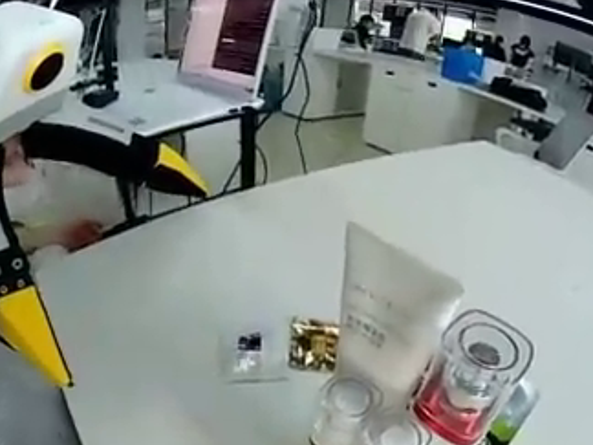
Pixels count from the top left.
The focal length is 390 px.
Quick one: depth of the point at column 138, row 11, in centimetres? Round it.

409cm

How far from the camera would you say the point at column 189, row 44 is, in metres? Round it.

0.80m

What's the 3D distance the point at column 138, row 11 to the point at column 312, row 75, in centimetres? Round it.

261cm

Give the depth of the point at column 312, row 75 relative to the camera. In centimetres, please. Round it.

344cm

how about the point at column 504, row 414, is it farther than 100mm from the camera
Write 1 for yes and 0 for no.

1

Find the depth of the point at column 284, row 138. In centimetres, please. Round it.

316cm

